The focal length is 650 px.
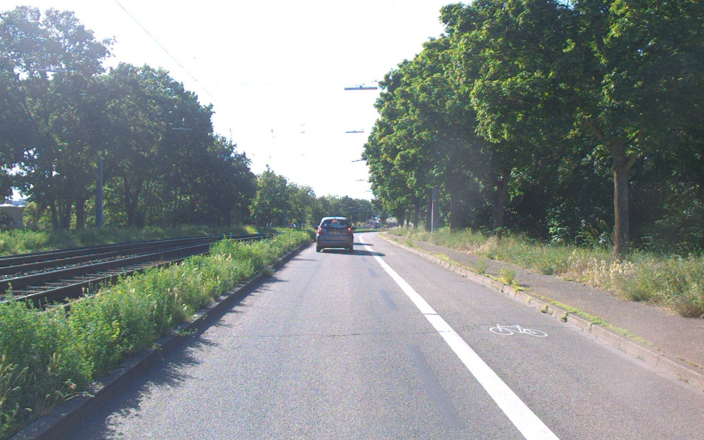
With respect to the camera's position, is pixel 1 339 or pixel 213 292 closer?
pixel 1 339

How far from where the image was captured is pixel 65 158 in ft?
131

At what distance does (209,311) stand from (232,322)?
1.33ft

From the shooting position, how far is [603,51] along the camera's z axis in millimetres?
12772

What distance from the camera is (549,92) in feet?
54.5

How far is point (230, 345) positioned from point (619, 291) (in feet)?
26.6

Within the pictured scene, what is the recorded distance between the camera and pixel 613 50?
41.5ft

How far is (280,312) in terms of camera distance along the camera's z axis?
10326mm

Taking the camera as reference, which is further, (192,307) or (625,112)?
(625,112)

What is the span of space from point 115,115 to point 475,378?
3808cm

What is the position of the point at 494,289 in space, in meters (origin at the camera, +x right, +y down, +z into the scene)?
(3.19, 1.48, 14.51)

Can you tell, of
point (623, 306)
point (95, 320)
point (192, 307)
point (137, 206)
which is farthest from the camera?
point (137, 206)

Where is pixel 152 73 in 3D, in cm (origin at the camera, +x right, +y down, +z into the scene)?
(-2073, -1450, 6746)

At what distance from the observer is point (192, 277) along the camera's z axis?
1023 cm

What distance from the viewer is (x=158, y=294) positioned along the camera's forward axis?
7.82 metres

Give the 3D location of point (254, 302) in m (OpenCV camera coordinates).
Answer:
(-1.70, 1.38, 11.38)

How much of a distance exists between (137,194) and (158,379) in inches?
2655

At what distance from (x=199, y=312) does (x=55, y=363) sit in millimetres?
4135

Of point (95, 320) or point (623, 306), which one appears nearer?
point (95, 320)

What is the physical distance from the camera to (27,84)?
122 feet

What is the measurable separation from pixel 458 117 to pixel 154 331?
69.2ft

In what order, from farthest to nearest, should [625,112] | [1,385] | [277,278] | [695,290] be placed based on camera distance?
1. [277,278]
2. [625,112]
3. [695,290]
4. [1,385]

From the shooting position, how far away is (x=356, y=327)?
8965 mm
